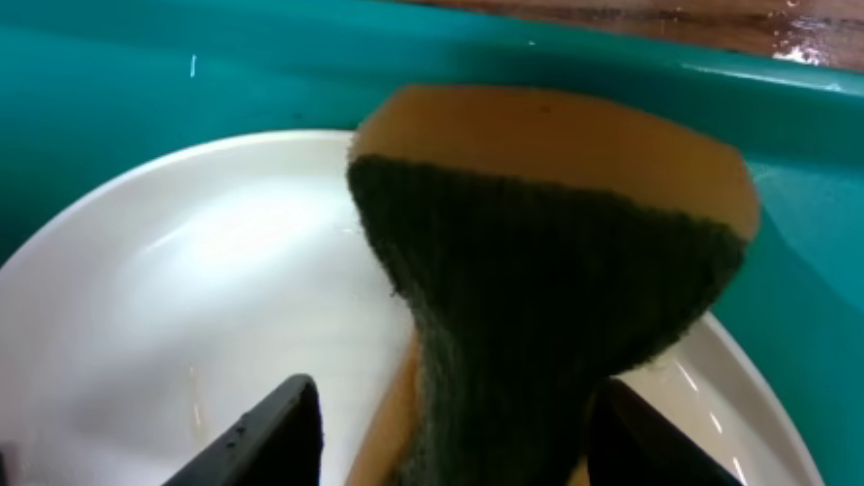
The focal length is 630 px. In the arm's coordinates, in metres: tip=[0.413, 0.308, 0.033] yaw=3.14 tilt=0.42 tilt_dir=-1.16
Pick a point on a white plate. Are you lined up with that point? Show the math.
White plate: at (195, 288)
Spot straight below the gripper: (482, 342)
Offset right in the image: about -0.062 m
Offset up in the image: about 0.010 m
Image right, in the arm's axes = (cos(yaw), sin(yaw)) = (cos(3.14), sin(3.14)) = (-1.000, 0.002)
Image up, in the arm's axes = (-sin(yaw), cos(yaw)) = (-0.002, -1.000)
Move = offset right * image right + offset up * image up = -0.062 * (-1.000, 0.002) + 0.010 * (-0.002, -1.000) = (0.062, -0.010) m
Goal = tip + move = (0.413, 0.308) + (0.062, -0.010) = (0.475, 0.298) m
Distance to move = sqrt(0.062^2 + (-0.010)^2) = 0.063 m
Lined up (within 0.02 m)? 0.063 >= 0.02, so no
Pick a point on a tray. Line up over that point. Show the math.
Tray: at (39, 69)
Spot straight below the gripper: (482, 342)
Offset right in the image: about -0.108 m
Offset up in the image: about 0.059 m
Image right, in the arm's axes = (cos(yaw), sin(yaw)) = (cos(3.14), sin(3.14)) = (-1.000, 0.002)
Image up, in the arm's axes = (-sin(yaw), cos(yaw)) = (-0.002, -1.000)
Move = offset right * image right + offset up * image up = -0.108 * (-1.000, 0.002) + 0.059 * (-0.002, -1.000) = (0.108, -0.059) m
Goal = tip + move = (0.413, 0.308) + (0.108, -0.059) = (0.521, 0.249) m
Distance to move = sqrt(0.108^2 + (-0.059)^2) = 0.123 m
Lined up before moving (within 0.02 m)? 0.123 >= 0.02, so no
